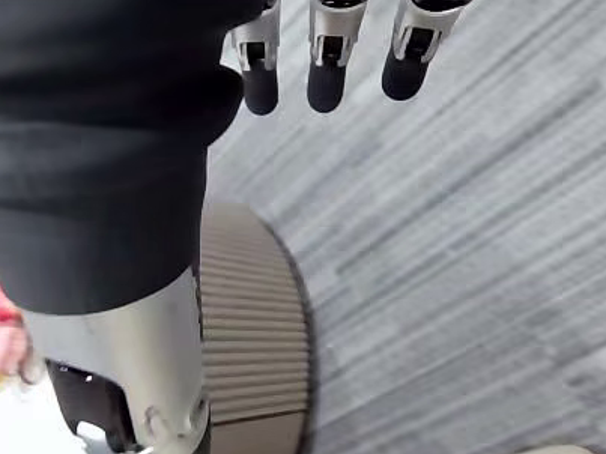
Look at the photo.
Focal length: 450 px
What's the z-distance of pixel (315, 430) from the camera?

Approximately 70.4cm

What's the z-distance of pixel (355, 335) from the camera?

Approximately 68.9cm

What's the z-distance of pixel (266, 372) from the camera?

Approximately 67.6cm

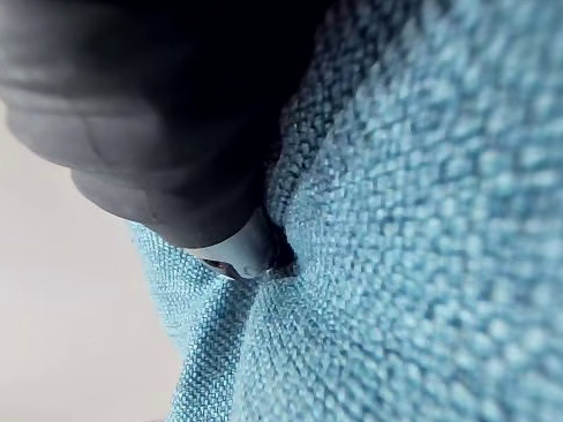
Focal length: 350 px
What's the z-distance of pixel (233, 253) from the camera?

Approximately 8.4cm

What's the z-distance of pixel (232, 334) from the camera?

Approximately 10.6cm

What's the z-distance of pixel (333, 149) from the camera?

Approximately 5.9cm

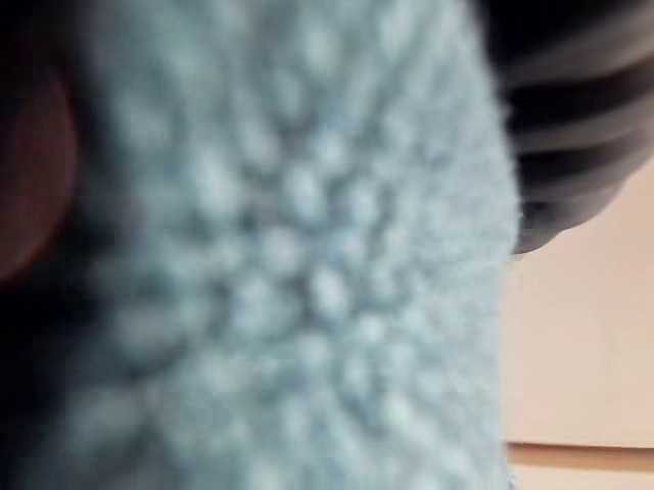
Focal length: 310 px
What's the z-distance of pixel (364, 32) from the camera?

Approximately 7.0cm

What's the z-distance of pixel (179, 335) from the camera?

Approximately 6.2cm

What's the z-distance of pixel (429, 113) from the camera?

Approximately 8.3cm

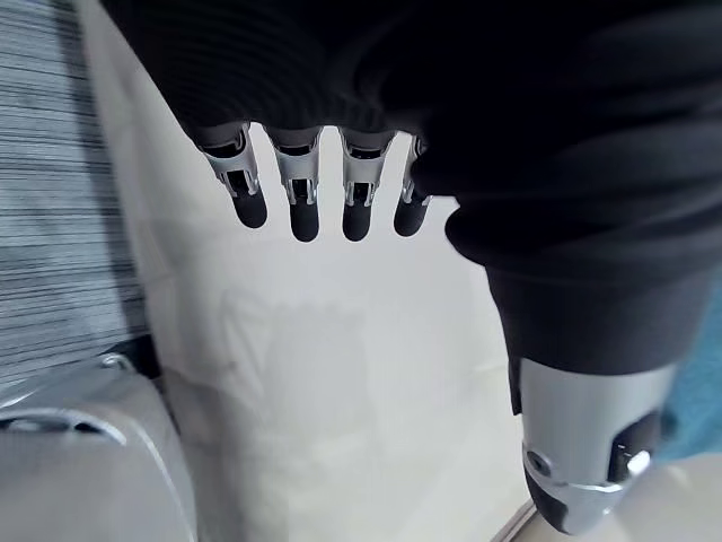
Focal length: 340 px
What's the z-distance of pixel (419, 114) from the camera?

Approximately 7.1cm

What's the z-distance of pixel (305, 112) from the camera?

Approximately 9.0cm

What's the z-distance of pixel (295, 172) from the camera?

Approximately 13.8cm

